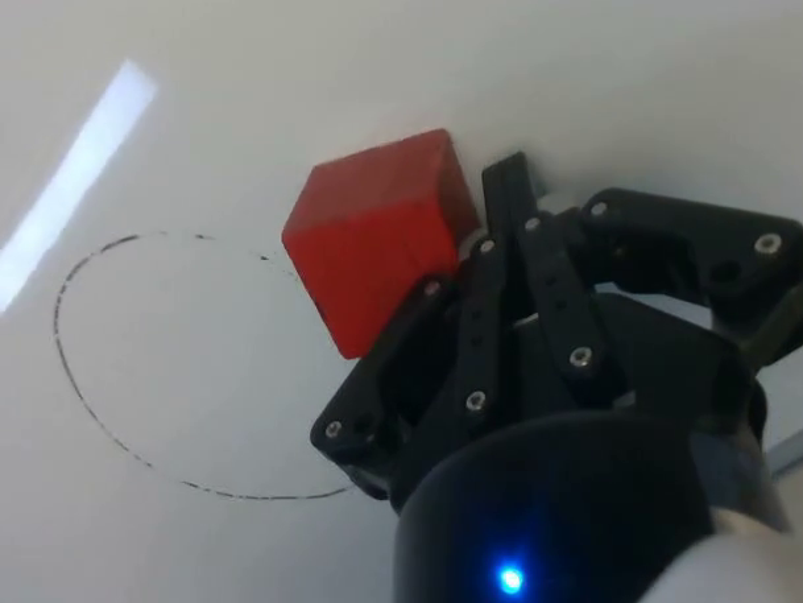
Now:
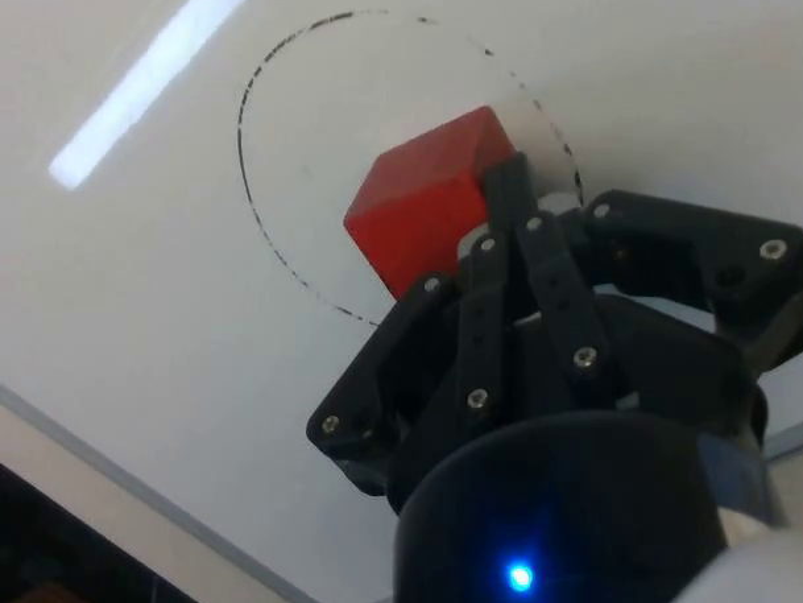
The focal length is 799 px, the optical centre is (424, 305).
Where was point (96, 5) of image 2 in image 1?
out of view
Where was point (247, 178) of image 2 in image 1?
[72, 379]
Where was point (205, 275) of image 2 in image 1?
[51, 465]
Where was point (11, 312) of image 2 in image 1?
out of view
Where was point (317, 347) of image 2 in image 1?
[171, 517]
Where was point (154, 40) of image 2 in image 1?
out of view
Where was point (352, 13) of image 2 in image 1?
[136, 238]
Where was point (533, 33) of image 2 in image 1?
hidden
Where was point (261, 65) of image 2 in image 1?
[64, 285]
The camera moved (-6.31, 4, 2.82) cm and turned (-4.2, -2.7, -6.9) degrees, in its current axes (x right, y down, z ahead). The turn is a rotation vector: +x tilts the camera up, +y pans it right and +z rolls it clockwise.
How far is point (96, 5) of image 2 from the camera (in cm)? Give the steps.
Same point in image 1: out of view, so can't triangulate
Estimated depth ≈ 29.3 cm
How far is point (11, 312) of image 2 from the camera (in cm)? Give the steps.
Same point in image 1: out of view, so can't triangulate
Estimated depth ≈ 40.8 cm
